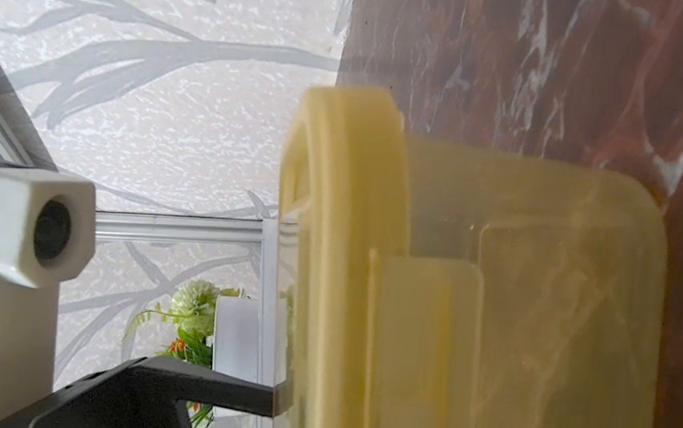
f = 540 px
1. does the spot at (151, 323) sit closer to the lens than the spot at (41, 215) does
No.
2. Give an estimate of the distance between the spot at (41, 215) and the spot at (652, 347). A rough figure will do. Reply in plain English.
Straight-line distance, the spot at (41, 215) to the spot at (652, 347): 7 inches.
3. What is the direct line distance between the spot at (291, 59) and the spot at (8, 368)? A rough figure will do. Use a full sentence.
The direct distance between the spot at (291, 59) and the spot at (8, 368) works out to 19 inches.
4. Estimate the camera's range to the spot at (291, 59). A rough figure will do. Use a full sentence.
The image puts the spot at (291, 59) at a depth of 24 inches.
5. From the camera, how far is the spot at (677, 176)? A rough figure will do. Use a full sentence.
The spot at (677, 176) appears at a camera distance of 4 inches.
6. Which one's nearer, the spot at (652, 347) or the spot at (565, 124)? Use a full sentence.
Of the spot at (652, 347) and the spot at (565, 124), nearest the camera position is the spot at (652, 347).
7. What is the depth value of the spot at (8, 368)? A rough figure will do. Use a full sentence.
Relative to the camera, the spot at (8, 368) sits at a depth of 7 inches.
